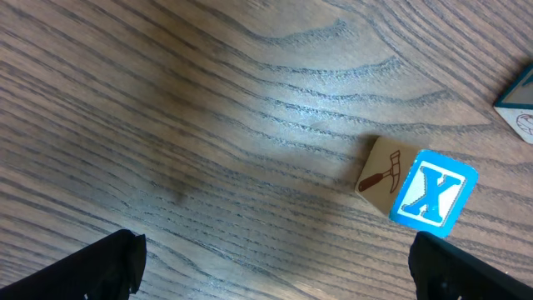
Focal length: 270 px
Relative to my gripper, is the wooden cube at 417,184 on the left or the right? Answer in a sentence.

In this image, the wooden cube at 417,184 sits on the gripper's right.

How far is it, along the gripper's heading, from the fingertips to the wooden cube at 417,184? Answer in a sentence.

In the pointing direction, the distance still to close between the jaws and the wooden cube at 417,184 is 1.8cm.

